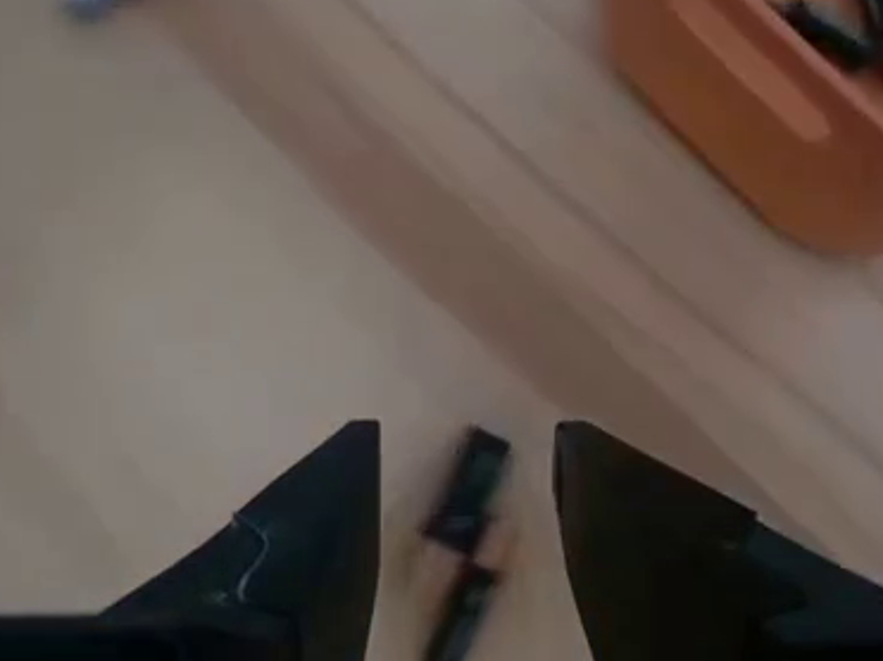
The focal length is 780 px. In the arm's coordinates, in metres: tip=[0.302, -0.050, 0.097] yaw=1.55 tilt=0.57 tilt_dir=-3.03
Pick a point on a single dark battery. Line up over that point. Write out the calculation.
Single dark battery: at (470, 488)
Spot straight below the gripper: (459, 461)
Error right in the picture ≈ 0.003 m
Error up in the picture ≈ -0.007 m
Picture right, in the arm's axes = (cos(yaw), sin(yaw)) = (cos(1.55), sin(1.55)) = (0.021, 1.000)
Picture up, in the arm's axes = (-sin(yaw), cos(yaw)) = (-1.000, 0.021)
Move = error right × picture right + error up × picture up = 0.003 × (0.021, 1.000) + (-0.007) × (-1.000, 0.021) = (0.007, 0.003) m
Goal = tip + move = (0.302, -0.050) + (0.007, 0.003) = (0.309, -0.047) m
Distance to move = √(0.007² + 0.003²) = 0.008 m
Lined up to begin with (within 0.02 m)? 0.008 < 0.02, so yes
